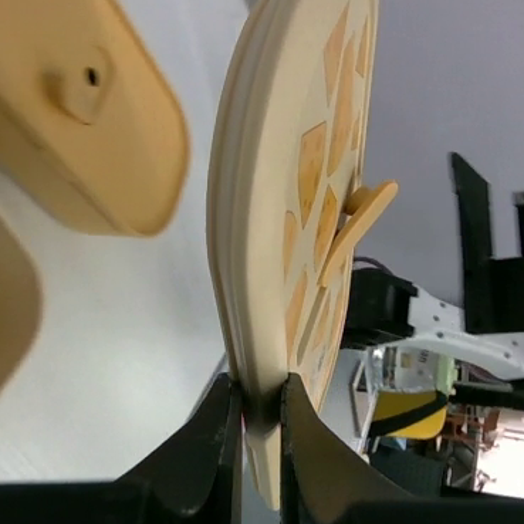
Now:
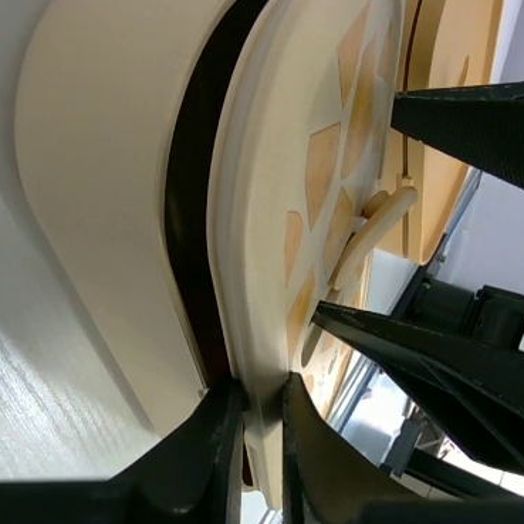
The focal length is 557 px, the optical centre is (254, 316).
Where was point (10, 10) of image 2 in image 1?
out of view
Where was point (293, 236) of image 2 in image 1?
moved
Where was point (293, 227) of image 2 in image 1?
moved
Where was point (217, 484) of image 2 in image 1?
on the gripper
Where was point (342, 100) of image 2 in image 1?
moved
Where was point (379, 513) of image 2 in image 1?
on the gripper
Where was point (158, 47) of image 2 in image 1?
out of view
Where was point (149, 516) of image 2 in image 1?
on the gripper
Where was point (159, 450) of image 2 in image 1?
on the gripper
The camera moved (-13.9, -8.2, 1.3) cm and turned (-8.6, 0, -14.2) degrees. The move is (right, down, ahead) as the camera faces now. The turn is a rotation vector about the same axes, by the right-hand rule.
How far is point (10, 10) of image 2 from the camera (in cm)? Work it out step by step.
In image 1: out of view, so can't triangulate
Depth ~ 10.3 cm
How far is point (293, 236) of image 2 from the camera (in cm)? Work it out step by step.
In image 1: it moved, so can't triangulate
Depth ~ 11.1 cm
